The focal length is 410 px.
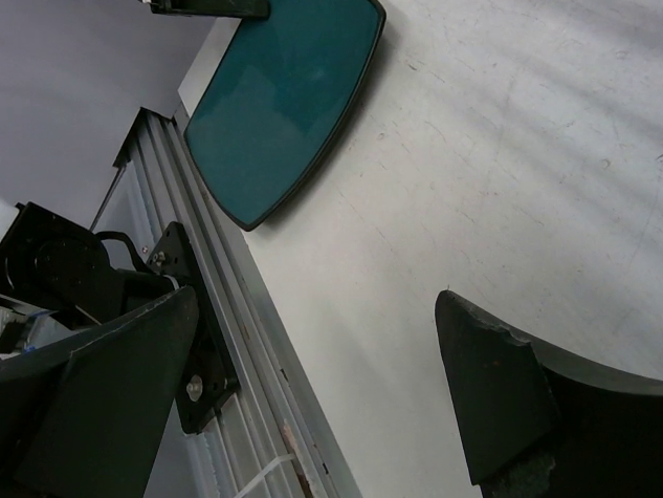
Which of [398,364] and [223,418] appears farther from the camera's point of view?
[223,418]

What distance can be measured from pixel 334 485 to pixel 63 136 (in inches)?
20.51

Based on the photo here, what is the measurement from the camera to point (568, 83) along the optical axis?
18.4cm

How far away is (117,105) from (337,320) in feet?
1.461

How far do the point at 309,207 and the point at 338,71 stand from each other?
0.090 metres

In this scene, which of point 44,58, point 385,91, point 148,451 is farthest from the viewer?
point 44,58

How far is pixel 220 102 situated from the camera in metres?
0.368

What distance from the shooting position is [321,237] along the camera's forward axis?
0.273 m

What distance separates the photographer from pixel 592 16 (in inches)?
7.20

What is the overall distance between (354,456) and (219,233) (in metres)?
0.245

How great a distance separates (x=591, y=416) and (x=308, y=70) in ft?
0.910

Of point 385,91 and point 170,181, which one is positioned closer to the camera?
point 385,91

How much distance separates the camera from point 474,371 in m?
0.112

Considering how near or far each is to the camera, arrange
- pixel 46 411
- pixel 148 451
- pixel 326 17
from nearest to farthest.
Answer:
pixel 46 411
pixel 148 451
pixel 326 17

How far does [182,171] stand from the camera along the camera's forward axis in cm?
47.1

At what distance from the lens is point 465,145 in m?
0.213

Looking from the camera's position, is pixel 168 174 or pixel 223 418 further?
pixel 168 174

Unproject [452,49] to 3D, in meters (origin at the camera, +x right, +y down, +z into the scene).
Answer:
(0.069, -0.113, 0.232)

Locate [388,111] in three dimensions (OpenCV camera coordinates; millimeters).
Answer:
(35, -85, 256)

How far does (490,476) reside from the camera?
101 mm

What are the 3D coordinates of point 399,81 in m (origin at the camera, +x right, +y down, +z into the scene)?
(0.042, -0.104, 0.255)

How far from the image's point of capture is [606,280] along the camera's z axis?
15.7 cm

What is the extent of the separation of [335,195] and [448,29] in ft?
0.386
